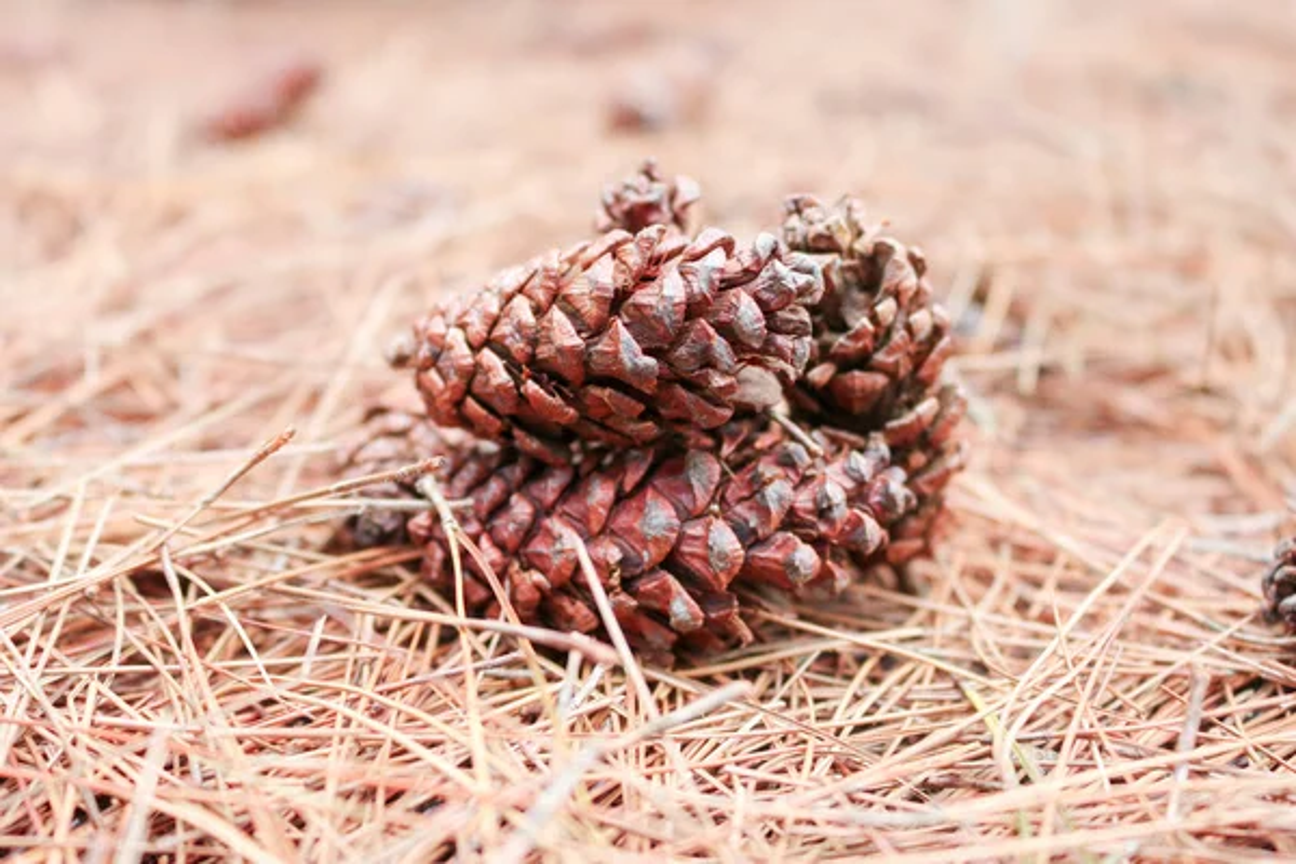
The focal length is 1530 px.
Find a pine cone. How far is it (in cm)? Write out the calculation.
Position in the image: (657, 528)
Opposite edges: (355, 528), (912, 506)
Size in pixels = √((912 - 355)² + (528 - 506)²) = 557 px
Physical size ≈ 7.5 cm
Depth = focal length · physical size / size in pixels = 1530 · 7.5 / 557 = 20.6 cm
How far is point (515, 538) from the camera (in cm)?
20.9
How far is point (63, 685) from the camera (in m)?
0.20
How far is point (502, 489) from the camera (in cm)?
21.3
